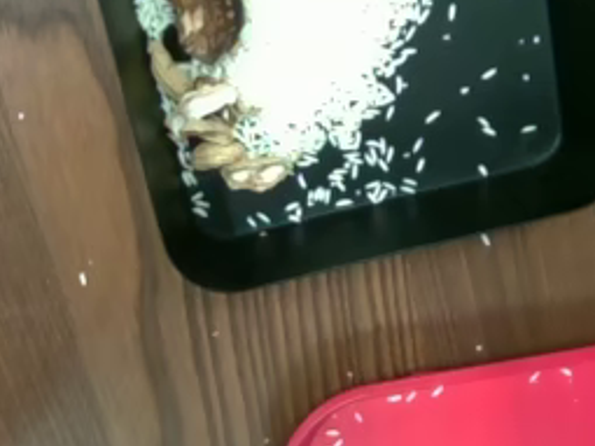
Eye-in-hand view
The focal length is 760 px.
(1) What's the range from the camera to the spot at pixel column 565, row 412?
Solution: 37.8 centimetres
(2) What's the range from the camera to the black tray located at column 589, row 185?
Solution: 32.7 centimetres
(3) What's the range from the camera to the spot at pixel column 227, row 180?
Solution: 32.3 centimetres
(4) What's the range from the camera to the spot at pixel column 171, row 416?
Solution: 35.9 centimetres
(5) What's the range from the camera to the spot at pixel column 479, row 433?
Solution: 37.5 centimetres
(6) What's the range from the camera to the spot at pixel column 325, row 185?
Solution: 33.1 centimetres
